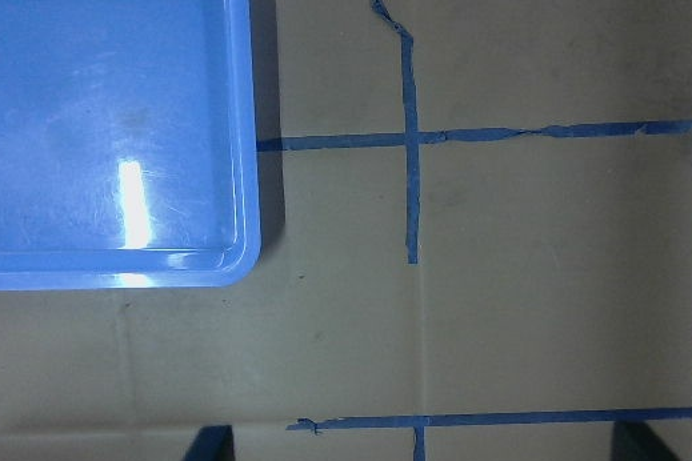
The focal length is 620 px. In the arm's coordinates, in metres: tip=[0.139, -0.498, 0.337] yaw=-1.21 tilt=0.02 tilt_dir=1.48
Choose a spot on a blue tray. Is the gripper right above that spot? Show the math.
Blue tray: pixel (99, 119)
Where the gripper would land: (398, 242)
Error right in the picture ≈ -0.235 m
Error up in the picture ≈ 0.103 m
Picture right, in the arm's axes = (cos(yaw), sin(yaw)) = (cos(-1.21), sin(-1.21)) = (0.353, -0.936)
Picture up, in the arm's axes = (-sin(yaw), cos(yaw)) = (0.936, 0.353)
Move = error right · picture right + error up · picture up = -0.235 · (0.353, -0.936) + 0.103 · (0.936, 0.353) = (0.013, 0.256) m
New position = tip + move = (0.139, -0.498) + (0.013, 0.256) = (0.152, -0.242) m
Length of the move = √(0.013² + 0.256²) = 0.256 m
Lined up (within 0.02 m)? 0.256 ≥ 0.02, so no
